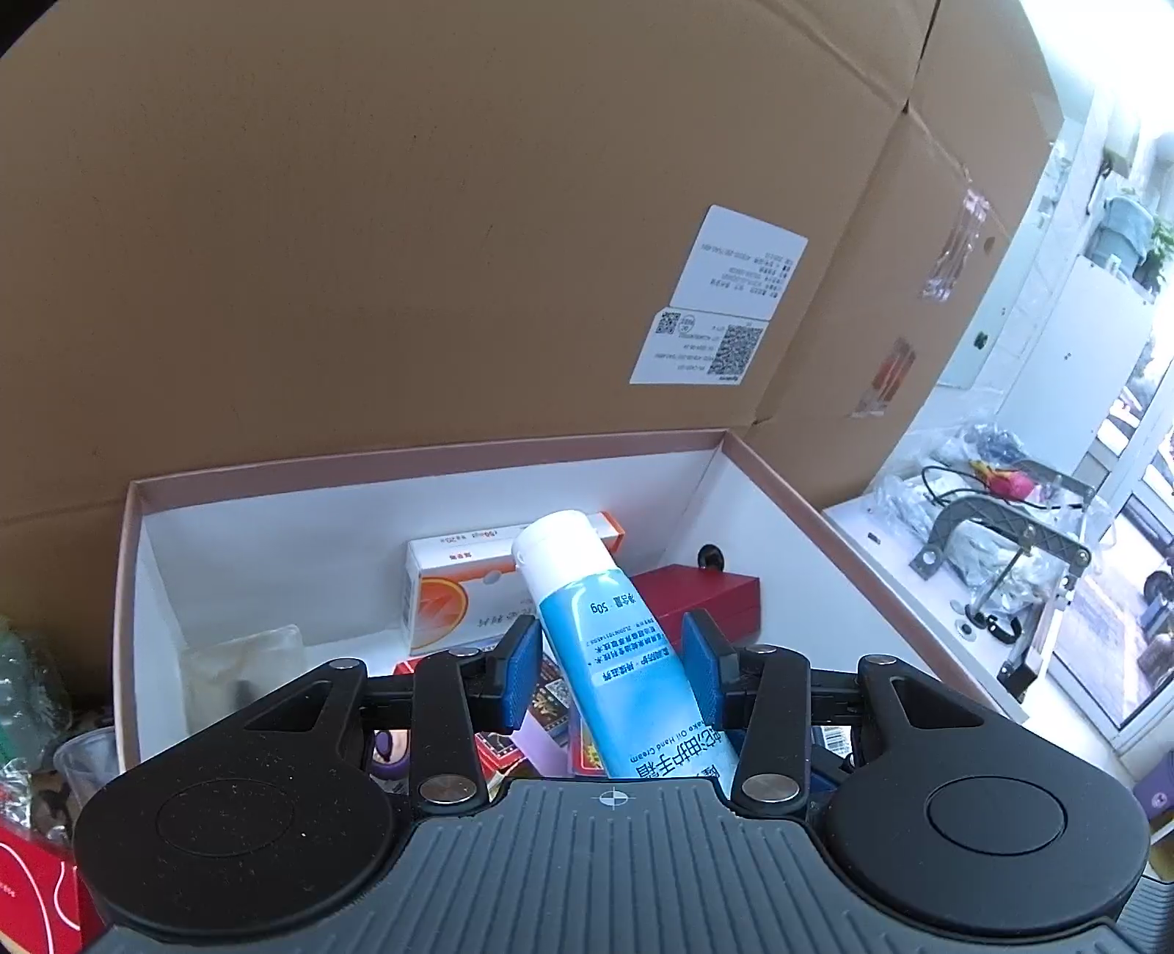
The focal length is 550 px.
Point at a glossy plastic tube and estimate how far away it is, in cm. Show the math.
Location: (624, 660)
Edge pixels: (572, 693), (666, 637)
Span in pixels = sqrt((666 - 572)^2 + (693 - 637)^2) = 109 px
True span: about 3.0 cm
Depth = focal length * true span / span in pixels = 550 * 3.0 / 109 = 15.1 cm
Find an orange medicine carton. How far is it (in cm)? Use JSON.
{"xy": [448, 594], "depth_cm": 24.5}
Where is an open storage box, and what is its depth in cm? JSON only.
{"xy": [772, 483], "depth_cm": 29.6}
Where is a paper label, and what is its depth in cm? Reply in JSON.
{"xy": [716, 308], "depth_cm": 24.7}
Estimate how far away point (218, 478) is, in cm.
16.1
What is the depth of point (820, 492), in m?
0.495
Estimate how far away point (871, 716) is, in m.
0.079
